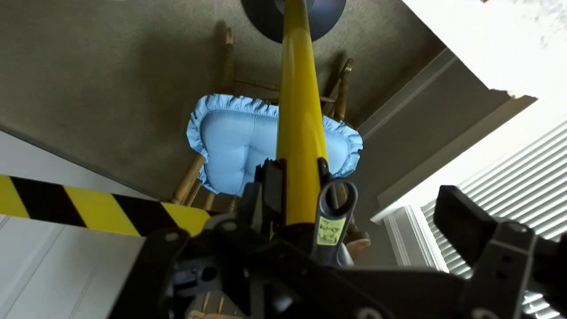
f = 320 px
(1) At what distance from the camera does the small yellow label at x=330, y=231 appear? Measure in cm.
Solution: about 22.0 cm
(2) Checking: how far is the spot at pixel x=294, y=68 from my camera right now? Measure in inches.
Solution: about 21.4 in
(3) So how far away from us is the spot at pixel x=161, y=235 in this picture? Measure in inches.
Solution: about 4.2 in
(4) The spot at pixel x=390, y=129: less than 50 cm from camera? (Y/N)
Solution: N
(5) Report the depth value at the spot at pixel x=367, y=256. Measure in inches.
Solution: about 41.1 in
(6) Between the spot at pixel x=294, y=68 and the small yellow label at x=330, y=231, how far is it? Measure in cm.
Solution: about 38.2 cm
